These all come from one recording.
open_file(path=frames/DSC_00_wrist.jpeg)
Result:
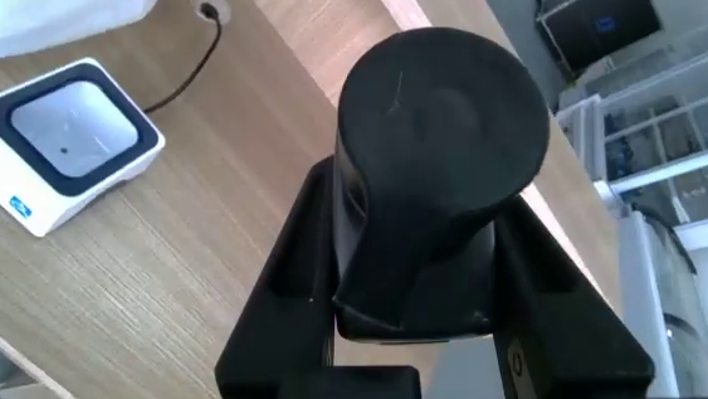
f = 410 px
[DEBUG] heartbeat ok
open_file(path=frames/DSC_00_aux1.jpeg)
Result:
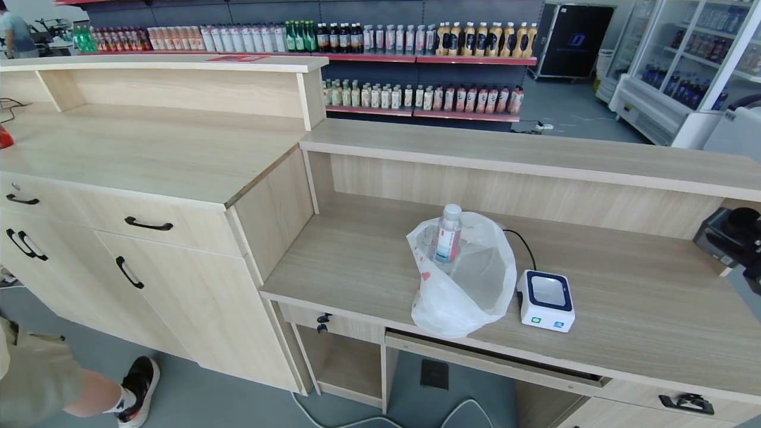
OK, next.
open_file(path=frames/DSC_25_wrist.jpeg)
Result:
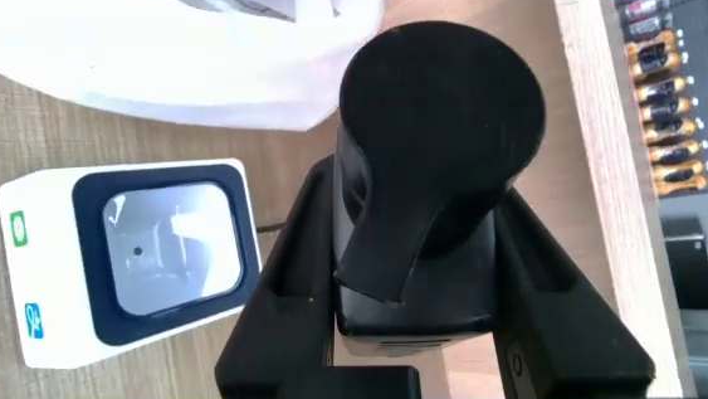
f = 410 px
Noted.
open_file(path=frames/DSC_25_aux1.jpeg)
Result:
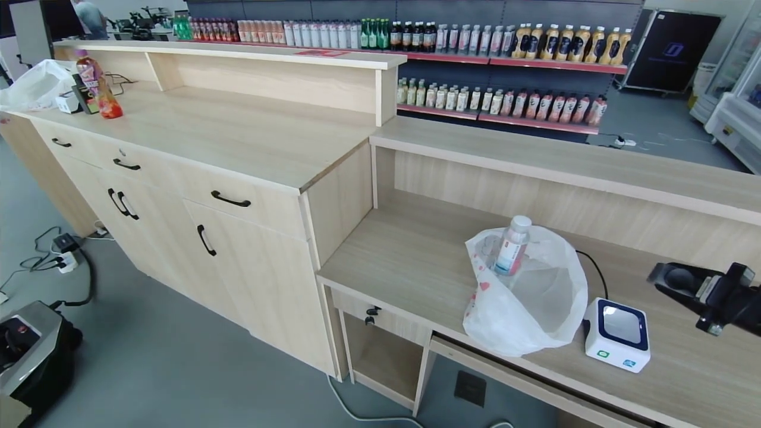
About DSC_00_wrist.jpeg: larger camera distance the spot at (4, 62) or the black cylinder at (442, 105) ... the spot at (4, 62)
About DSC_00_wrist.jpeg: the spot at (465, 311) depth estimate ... 0.08 meters
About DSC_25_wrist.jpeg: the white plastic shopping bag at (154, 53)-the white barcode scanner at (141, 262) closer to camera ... the white plastic shopping bag
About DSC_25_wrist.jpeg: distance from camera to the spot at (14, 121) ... 0.23 meters
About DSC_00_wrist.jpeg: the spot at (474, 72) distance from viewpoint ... 0.06 meters
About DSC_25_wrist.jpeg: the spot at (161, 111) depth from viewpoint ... 0.23 meters
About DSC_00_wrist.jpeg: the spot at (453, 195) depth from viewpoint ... 0.06 meters
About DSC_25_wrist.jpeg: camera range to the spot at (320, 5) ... 0.34 meters
